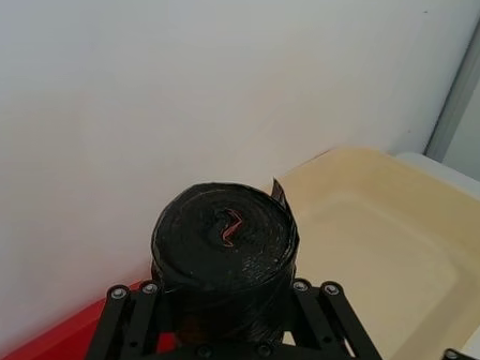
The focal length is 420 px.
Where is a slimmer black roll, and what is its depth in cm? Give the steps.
Pixel: (224, 237)
Opposite edges: (153, 266), (294, 259)
Span in pixels = sqrt((294 - 153)^2 + (266 - 259)^2) = 141 px
Real span: about 4.9 cm
Distance from the camera = focal length * real span / span in pixels = 420 * 4.9 / 141 = 14.6 cm
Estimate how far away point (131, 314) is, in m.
0.151
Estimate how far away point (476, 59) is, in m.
0.718
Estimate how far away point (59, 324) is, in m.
0.364
